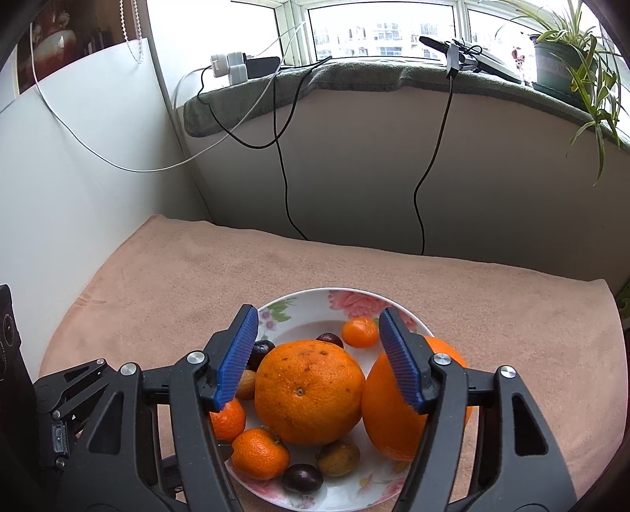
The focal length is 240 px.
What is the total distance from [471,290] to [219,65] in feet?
1.684

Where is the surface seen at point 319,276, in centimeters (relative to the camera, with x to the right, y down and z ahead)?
(0.3, 2.9, 25.6)

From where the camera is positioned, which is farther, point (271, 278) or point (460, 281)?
point (271, 278)

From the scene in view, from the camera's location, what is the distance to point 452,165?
288mm

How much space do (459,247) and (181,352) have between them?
43.2 cm

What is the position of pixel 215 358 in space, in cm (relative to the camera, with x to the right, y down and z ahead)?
(-3.6, 3.8, 7.4)

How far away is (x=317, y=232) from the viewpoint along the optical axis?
46.6 cm

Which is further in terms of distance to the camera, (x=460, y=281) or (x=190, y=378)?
(x=460, y=281)

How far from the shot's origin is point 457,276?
0.732 feet

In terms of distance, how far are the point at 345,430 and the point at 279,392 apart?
0.046 meters

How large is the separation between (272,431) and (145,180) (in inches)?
19.55

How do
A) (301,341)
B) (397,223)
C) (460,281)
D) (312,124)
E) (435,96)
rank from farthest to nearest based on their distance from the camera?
(397,223), (312,124), (435,96), (460,281), (301,341)

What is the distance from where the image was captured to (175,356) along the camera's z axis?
203mm

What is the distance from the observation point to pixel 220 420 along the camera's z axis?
110mm

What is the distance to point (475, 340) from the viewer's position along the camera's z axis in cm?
17.1

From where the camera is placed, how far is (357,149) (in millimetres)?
328

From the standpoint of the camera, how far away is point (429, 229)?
1.214ft
